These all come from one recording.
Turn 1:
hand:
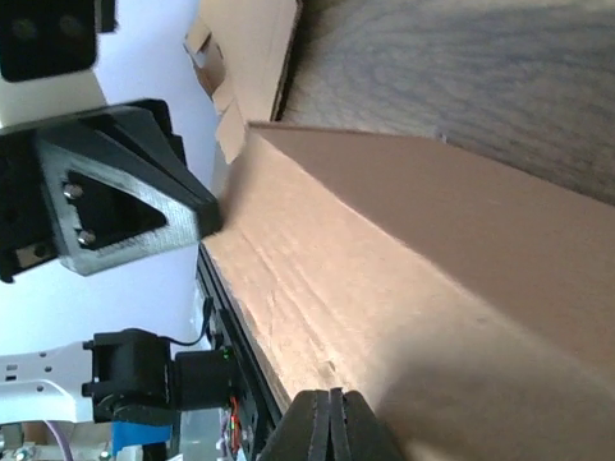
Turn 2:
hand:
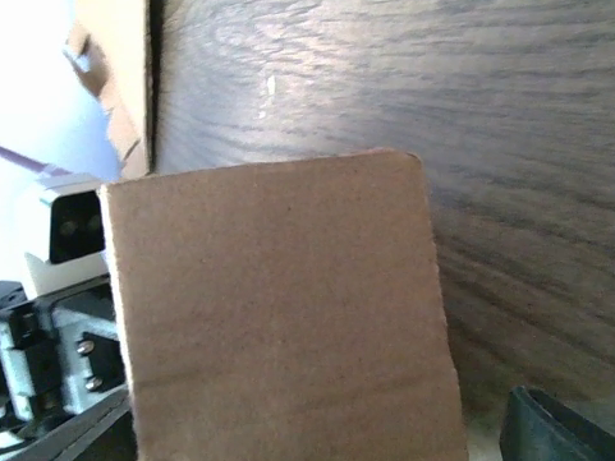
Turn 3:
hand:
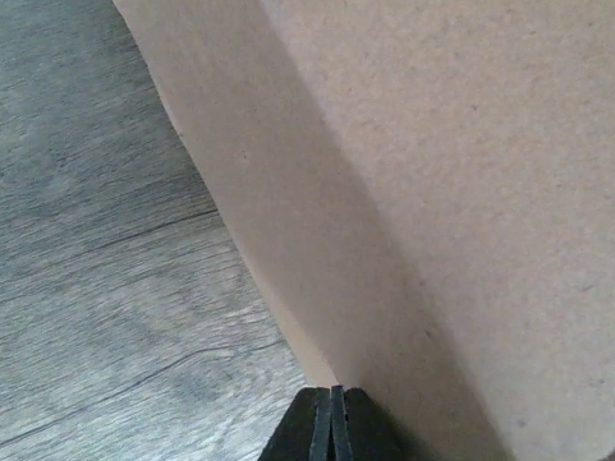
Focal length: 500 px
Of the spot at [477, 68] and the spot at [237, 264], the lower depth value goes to the spot at [477, 68].
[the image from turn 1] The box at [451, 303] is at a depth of 8.2 cm.
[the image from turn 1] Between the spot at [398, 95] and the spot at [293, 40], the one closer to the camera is the spot at [398, 95].
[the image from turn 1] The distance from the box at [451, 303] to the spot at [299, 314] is 5.7 cm.
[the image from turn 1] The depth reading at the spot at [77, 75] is 22.2 cm.
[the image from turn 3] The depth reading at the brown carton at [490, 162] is 5.9 cm.
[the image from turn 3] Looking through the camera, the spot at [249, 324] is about 16.1 cm away.
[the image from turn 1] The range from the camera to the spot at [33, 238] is 22.0 cm.
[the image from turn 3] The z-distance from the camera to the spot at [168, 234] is 15.9 cm.
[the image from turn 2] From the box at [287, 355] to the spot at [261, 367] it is 0.4 cm.
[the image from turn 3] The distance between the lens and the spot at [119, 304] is 15.5 cm.
